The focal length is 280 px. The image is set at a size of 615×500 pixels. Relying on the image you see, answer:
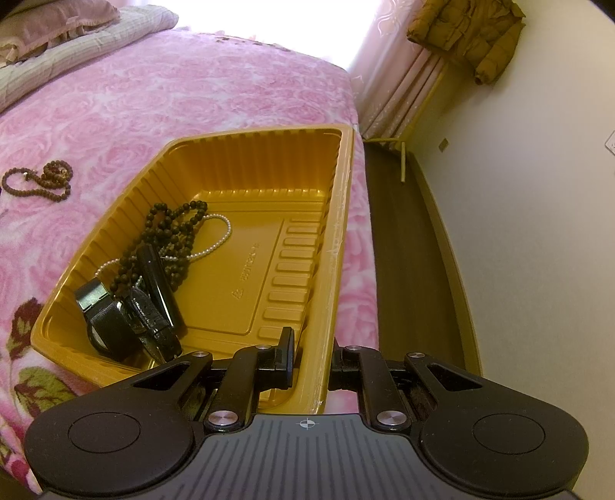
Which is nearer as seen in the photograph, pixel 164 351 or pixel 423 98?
pixel 164 351

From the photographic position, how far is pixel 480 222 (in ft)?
4.076

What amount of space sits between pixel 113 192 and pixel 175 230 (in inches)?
5.11

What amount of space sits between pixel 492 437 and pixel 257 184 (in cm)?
31.0

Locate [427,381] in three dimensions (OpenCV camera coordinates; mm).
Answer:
(32, 31, 67)

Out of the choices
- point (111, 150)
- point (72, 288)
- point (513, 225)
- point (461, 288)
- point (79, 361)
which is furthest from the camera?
point (461, 288)

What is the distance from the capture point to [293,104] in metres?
0.604

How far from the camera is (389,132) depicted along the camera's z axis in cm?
185.1

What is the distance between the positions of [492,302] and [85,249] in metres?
1.337

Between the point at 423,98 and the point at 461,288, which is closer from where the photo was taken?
the point at 461,288

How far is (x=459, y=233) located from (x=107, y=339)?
1.584 m

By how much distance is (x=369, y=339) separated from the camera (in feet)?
0.931

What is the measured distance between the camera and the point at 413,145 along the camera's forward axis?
6.378ft

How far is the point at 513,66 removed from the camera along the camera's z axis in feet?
3.294

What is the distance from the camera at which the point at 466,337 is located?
115.0cm

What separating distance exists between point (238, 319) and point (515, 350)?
3.679 ft

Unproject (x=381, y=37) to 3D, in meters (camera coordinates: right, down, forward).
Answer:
(0.458, -1.413, 1.320)

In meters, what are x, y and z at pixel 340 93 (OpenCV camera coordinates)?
(0.104, -0.538, 0.776)

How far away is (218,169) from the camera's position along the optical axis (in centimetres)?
30.5

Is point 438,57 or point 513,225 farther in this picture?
point 438,57

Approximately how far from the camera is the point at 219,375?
82mm

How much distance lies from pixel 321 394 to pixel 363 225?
0.328 meters

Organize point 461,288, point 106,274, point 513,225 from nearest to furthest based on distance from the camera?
point 106,274, point 513,225, point 461,288
